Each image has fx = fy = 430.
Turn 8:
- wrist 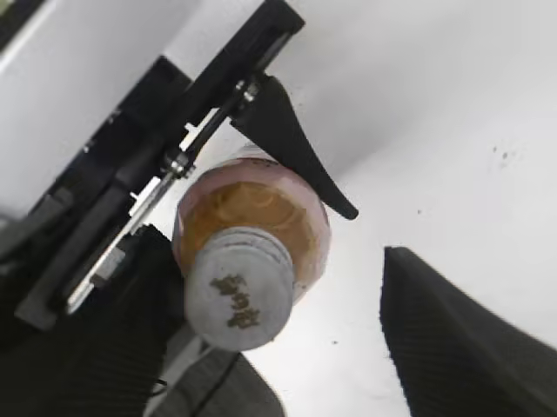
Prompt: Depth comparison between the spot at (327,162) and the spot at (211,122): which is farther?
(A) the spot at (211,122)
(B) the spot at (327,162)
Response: (B)

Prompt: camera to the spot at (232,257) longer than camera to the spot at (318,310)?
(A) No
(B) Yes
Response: (A)

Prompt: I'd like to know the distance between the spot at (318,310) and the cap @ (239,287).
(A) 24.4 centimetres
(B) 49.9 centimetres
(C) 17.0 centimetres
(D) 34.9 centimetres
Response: (A)

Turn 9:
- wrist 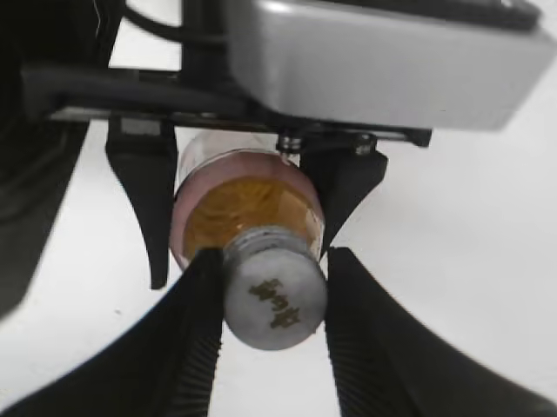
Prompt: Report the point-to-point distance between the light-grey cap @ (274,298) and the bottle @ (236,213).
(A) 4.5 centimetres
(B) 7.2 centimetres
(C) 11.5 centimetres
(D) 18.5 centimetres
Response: (A)

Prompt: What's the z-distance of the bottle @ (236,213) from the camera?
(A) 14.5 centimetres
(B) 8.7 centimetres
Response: (A)

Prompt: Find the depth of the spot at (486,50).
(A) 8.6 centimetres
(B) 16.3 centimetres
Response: (A)

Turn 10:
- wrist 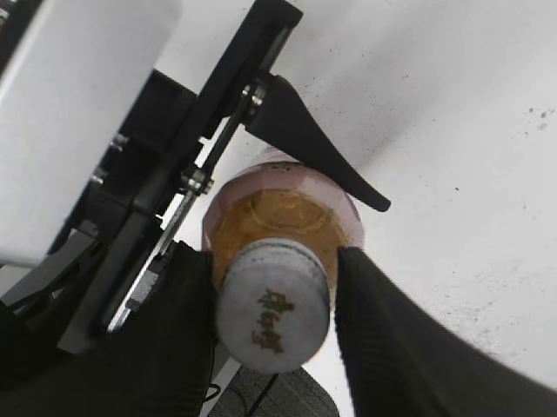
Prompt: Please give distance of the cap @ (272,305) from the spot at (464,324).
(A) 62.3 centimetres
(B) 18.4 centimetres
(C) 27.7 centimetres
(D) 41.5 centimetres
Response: (C)

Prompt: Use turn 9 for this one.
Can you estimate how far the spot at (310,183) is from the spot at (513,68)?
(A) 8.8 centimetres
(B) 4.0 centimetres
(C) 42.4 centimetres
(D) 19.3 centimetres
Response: (A)

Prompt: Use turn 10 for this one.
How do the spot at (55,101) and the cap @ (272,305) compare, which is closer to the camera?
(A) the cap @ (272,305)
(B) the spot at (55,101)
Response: (B)

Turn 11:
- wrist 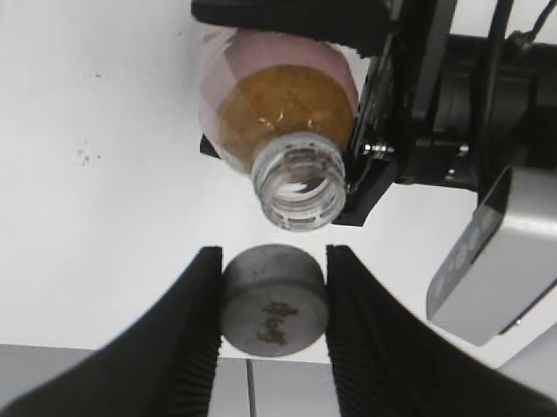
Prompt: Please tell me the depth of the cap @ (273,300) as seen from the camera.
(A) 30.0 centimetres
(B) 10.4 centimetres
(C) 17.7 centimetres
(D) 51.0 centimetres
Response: (B)

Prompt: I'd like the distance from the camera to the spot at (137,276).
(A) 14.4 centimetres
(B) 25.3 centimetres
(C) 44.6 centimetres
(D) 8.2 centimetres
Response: (C)

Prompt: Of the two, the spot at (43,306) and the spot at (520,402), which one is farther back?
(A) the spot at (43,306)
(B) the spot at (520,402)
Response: (A)

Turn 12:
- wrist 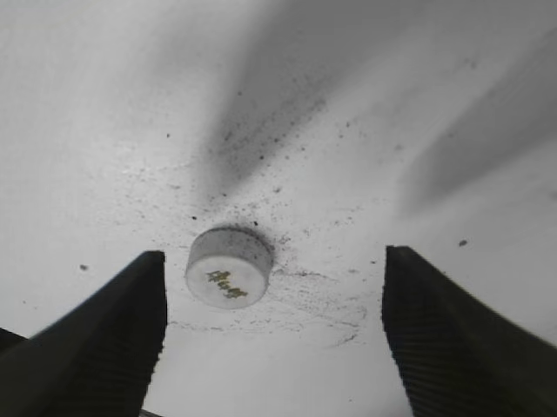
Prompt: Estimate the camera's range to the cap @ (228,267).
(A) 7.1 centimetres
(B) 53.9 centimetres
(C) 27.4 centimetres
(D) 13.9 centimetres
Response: (D)

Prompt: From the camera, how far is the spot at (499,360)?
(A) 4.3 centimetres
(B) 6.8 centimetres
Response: (B)

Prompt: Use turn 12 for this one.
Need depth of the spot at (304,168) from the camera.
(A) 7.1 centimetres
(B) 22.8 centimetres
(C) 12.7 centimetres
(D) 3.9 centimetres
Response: (C)

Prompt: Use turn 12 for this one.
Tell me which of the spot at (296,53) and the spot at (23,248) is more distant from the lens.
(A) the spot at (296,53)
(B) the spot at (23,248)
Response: (B)

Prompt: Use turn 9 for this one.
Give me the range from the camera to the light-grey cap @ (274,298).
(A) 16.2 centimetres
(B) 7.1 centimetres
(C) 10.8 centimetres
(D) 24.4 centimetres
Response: (C)

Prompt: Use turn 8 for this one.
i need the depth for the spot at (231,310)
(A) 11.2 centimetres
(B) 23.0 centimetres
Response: (A)

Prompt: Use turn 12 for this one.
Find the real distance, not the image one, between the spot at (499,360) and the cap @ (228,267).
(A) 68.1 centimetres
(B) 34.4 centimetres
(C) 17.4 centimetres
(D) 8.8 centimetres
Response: (D)

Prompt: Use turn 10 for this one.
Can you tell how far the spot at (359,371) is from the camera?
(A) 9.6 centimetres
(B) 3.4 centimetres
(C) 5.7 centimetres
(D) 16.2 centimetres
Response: (A)

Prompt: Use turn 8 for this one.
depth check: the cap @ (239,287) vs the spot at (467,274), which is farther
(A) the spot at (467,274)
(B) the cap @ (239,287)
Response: (A)

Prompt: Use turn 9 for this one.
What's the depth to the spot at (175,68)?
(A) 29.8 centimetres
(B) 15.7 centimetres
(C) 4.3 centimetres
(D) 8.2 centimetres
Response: (A)

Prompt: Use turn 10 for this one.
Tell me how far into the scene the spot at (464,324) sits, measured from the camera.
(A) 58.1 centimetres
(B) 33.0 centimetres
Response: (B)

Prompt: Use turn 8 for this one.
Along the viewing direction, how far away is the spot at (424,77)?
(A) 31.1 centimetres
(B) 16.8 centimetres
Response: (A)

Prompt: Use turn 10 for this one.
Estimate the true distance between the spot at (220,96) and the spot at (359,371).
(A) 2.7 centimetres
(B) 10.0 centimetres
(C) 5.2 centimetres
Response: (B)

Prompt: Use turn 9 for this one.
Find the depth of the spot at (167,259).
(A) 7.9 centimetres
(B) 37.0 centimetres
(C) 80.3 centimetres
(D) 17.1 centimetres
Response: (D)

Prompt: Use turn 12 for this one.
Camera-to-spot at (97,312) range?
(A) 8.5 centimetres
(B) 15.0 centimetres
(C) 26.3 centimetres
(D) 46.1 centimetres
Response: (A)

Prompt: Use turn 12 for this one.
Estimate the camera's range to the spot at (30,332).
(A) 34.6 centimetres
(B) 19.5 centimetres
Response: (B)

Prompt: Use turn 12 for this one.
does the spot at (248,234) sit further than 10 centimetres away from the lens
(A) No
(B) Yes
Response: (B)

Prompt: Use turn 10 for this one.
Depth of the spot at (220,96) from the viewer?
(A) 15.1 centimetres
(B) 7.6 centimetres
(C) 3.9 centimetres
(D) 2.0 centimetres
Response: (A)

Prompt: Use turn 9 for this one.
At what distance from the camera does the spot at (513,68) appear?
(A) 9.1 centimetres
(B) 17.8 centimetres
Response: (A)

